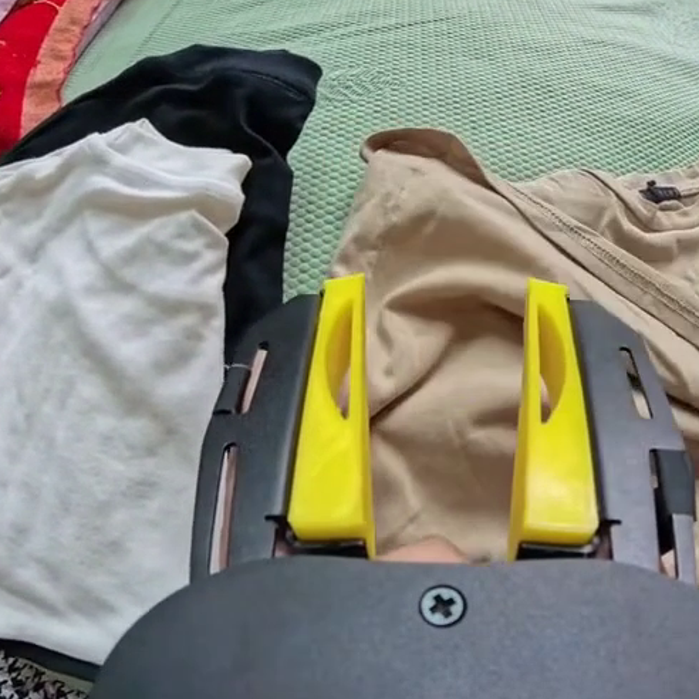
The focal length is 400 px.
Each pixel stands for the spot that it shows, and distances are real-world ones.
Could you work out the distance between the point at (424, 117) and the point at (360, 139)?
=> 57 millimeters
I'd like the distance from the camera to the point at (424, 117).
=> 280 millimeters
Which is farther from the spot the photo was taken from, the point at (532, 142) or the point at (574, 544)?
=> The point at (532, 142)
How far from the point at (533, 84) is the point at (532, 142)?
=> 80 millimeters
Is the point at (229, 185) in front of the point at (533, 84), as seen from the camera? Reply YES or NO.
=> YES
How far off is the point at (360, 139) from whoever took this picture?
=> 279 millimeters
